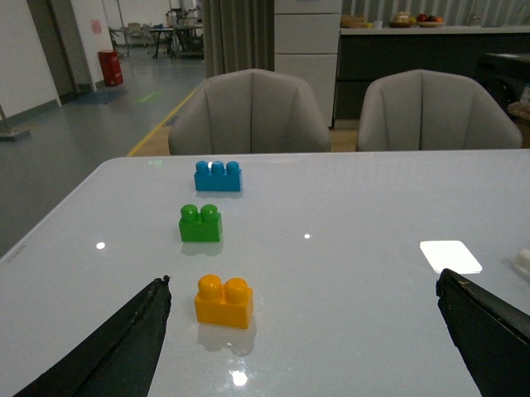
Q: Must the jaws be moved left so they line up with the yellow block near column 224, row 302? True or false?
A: True
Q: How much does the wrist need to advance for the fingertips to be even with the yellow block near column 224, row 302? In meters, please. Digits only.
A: 0.195
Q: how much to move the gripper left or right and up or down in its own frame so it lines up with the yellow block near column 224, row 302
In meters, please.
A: left 0.056; down 0.220
